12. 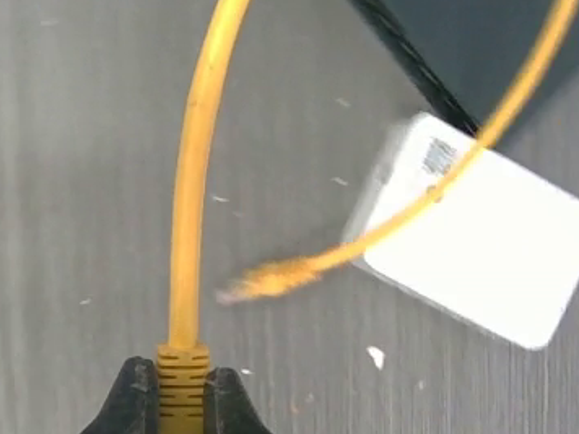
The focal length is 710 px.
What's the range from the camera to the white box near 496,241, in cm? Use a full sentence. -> Seen from the camera, the white box near 496,241 lies at a depth of 32.3 cm.
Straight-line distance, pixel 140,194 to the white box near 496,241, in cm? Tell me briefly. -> Straight-line distance, pixel 140,194 to the white box near 496,241: 15.7 cm.
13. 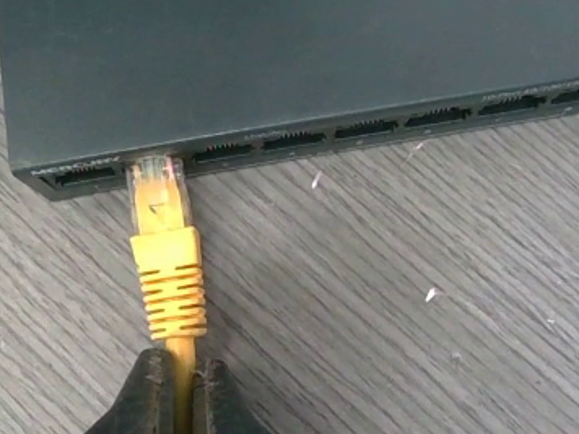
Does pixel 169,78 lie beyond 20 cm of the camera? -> no
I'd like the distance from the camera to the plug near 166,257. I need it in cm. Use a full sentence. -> Looking through the camera, the plug near 166,257 is about 13.4 cm away.
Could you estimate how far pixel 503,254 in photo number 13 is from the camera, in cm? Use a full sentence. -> The distance between the camera and pixel 503,254 in photo number 13 comes out to 15.5 cm.
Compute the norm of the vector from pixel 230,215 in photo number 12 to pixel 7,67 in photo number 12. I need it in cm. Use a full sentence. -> As the crow flies, pixel 230,215 in photo number 12 to pixel 7,67 in photo number 12 is 11.0 cm.
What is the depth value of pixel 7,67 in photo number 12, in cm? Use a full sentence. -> The estimated depth of pixel 7,67 in photo number 12 from the camera is 28.0 cm.
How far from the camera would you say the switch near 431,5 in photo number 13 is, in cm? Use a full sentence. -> From where the picture was taken, the switch near 431,5 in photo number 13 is about 13.9 cm away.
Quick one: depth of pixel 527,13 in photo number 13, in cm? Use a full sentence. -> By my estimate, pixel 527,13 in photo number 13 is 14.0 cm from the camera.
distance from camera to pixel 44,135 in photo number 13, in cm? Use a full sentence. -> The camera sees pixel 44,135 in photo number 13 at a depth of 12.9 cm.
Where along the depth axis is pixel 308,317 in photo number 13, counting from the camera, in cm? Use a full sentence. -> The distance between the lens and pixel 308,317 in photo number 13 is 15.1 cm.
